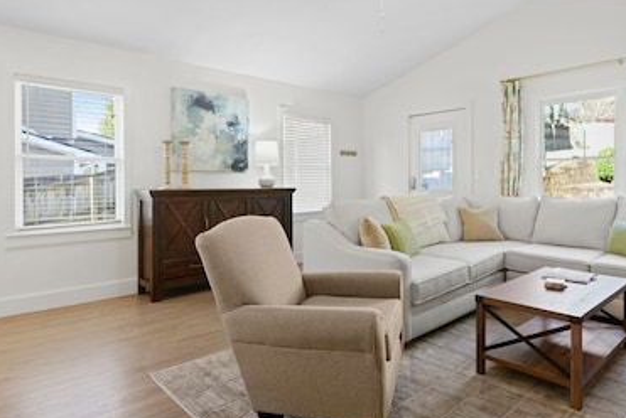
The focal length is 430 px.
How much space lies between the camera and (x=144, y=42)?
4.25 meters

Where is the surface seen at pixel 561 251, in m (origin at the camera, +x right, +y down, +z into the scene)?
(2.16, 0.37, 3.46)

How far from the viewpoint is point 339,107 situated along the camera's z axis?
19.9 feet

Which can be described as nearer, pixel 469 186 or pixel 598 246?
pixel 598 246

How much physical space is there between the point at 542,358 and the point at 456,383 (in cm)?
53

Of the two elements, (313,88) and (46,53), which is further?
(313,88)

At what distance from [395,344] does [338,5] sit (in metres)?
3.24

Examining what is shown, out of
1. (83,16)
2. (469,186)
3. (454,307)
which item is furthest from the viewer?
(469,186)

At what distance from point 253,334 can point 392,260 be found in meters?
1.24

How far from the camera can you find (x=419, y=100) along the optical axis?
218 inches

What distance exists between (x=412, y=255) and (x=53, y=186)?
327 centimetres

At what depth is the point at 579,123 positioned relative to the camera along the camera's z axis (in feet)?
13.6

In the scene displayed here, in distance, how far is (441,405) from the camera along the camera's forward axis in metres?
2.14

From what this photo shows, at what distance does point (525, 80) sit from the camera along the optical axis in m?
4.43

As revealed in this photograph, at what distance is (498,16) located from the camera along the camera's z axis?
4542mm

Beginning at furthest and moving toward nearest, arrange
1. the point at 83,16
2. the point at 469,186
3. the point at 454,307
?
1. the point at 469,186
2. the point at 83,16
3. the point at 454,307

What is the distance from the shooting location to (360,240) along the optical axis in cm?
331

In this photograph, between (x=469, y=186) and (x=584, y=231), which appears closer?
(x=584, y=231)

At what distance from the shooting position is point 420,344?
2898 mm

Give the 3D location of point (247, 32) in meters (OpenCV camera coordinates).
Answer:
(-0.62, -1.76, 4.24)

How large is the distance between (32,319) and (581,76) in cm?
548

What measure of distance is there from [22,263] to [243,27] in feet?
9.27

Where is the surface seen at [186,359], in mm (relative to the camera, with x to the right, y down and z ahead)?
(-765, 943, 2922)
